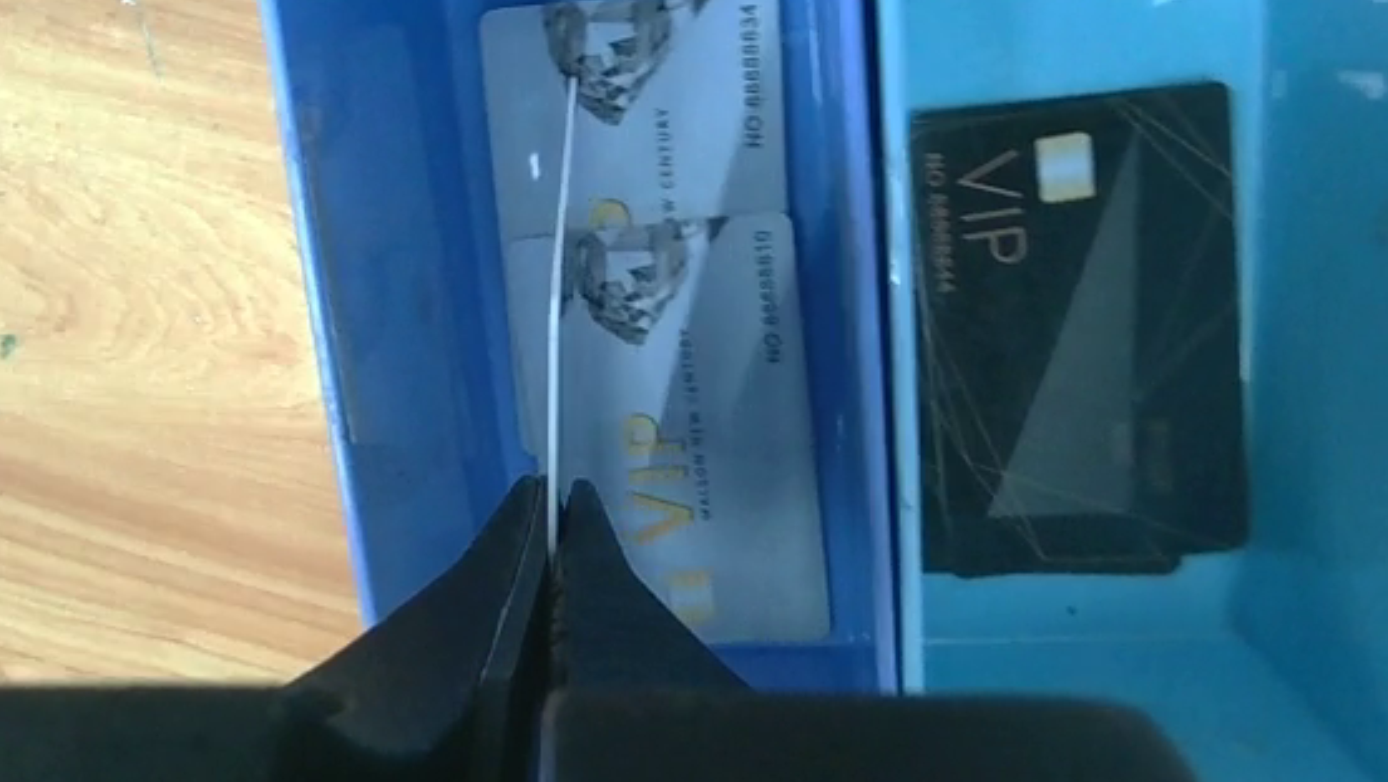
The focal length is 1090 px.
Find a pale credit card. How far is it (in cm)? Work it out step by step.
Position in the image: (677, 313)
Endpoints: (561, 447), (809, 424)
Apparent span = sqrt((809 - 561)**2 + (447 - 424)**2) = 249 px
True span ~ 4.9 cm
Depth = focal length * true span / apparent span = 1090 * 4.9 / 249 = 21.4 cm
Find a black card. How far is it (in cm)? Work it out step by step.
Position in the image: (1072, 189)
Endpoints: (1072, 98), (1087, 573)
Apparent span = sqrt((1087 - 1072)**2 + (573 - 98)**2) = 475 px
True span ~ 8.8 cm
Depth = focal length * true span / apparent span = 1090 * 8.8 / 475 = 20.2 cm
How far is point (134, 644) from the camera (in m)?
0.247
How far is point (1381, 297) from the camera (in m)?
0.154
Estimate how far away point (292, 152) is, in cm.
13.8
